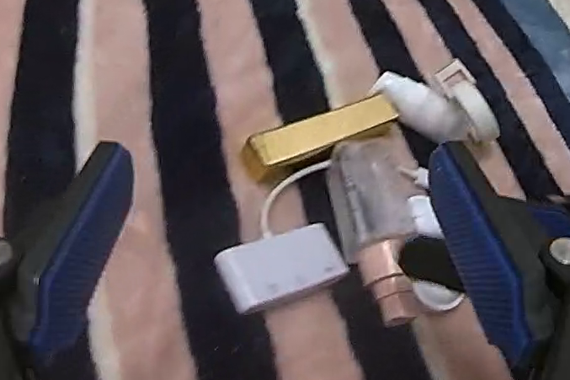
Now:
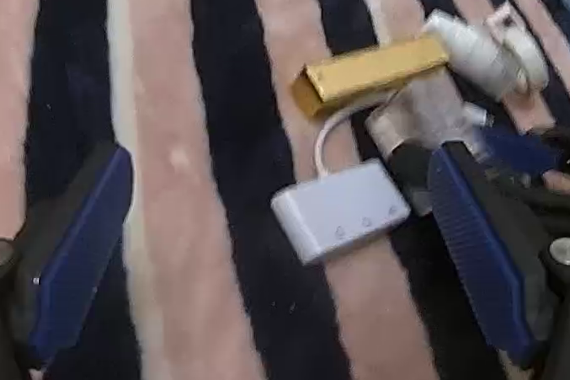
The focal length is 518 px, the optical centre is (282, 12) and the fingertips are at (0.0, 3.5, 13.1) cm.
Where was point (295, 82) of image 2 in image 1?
[243, 149]
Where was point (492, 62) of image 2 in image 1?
[443, 116]
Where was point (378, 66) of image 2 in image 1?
[323, 132]
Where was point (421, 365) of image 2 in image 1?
out of view
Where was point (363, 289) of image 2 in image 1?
[300, 336]
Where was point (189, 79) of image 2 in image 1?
[146, 151]
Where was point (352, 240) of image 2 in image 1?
[288, 295]
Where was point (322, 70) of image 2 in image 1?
[266, 139]
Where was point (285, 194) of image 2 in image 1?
[228, 253]
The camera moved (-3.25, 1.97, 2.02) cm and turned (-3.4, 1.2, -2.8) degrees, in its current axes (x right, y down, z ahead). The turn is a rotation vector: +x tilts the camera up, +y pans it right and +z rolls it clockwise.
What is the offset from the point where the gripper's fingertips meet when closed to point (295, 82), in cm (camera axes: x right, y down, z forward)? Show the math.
Match in image 1: (243, 149)
Lens distortion: small
Without the rotation = (243, 149) rotated by (3.4, -1.2, 2.8) degrees = (227, 115)
Parallax in x = 227 − 295 = -68 px
Pixels from centre = 227 − 282 = -55 px
Depth = (focal length × move right − pixels from centre × move ahead) ÷ parallax = (518 × (-3.25) − (-55) × 2.02) ÷ (-68) = (-1683.5 − (-111.1)) ÷ (-68) = -1572.4 ÷ (-68) = 23.1 cm
Right of the camera = (x − centre x) × depth ÷ focal length = (295 − 282) × 23.1 ÷ 518 = 0.6 cm
Down from the camera = (y − centre y) × depth ÷ focal length = (82 − 12) × 23.1 ÷ 518 = 3.1 cm
From the fingertips = (right, down, depth) − fingertips = (0.6, 3.1, 23.1) − (0.0, 3.5, 13.1) = (0.6, -0.4, 10.0) cm
Is that point where the fingertips would close? no
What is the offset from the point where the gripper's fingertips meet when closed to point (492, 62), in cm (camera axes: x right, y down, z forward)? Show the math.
Match in image 1: (443, 116)
Lens distortion: too large to triangulate
Depth ≈ 26.3 cm
Right of the camera ≈ 11.4 cm
Down from the camera ≈ 2.7 cm
From the fingertips = (right, down, depth) − fingertips = (11.4, 2.7, 26.3) − (0.0, 3.5, 13.1) = (11.4, -0.8, 13.2) cm
Is that point where the fingertips would close? no
